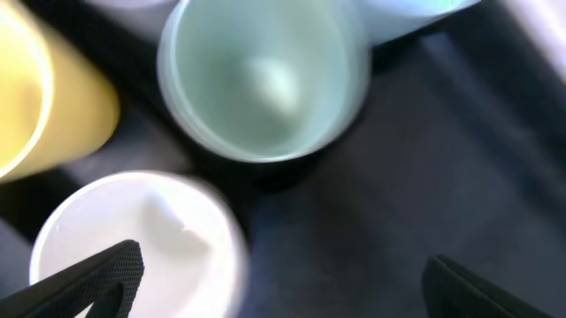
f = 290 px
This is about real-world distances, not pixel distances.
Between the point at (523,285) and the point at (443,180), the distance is 11.8cm.
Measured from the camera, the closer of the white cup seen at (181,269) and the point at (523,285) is the white cup seen at (181,269).
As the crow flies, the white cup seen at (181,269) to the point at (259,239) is 5.3cm.
